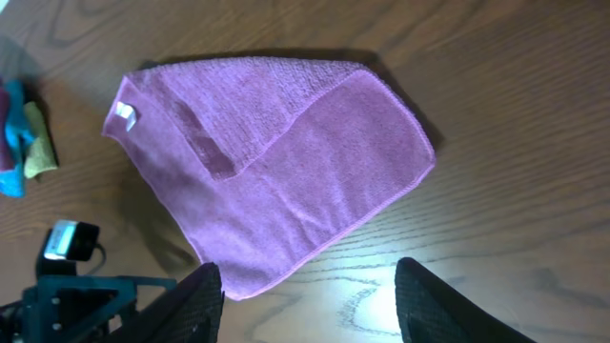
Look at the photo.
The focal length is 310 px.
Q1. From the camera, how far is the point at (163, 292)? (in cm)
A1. 39 centimeters

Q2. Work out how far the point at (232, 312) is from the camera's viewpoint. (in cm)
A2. 38 centimeters

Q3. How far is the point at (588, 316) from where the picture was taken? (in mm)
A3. 216 millimeters

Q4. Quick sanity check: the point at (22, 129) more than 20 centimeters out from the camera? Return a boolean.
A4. True

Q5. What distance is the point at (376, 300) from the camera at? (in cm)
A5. 29 centimeters

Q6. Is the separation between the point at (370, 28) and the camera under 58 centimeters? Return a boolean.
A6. True

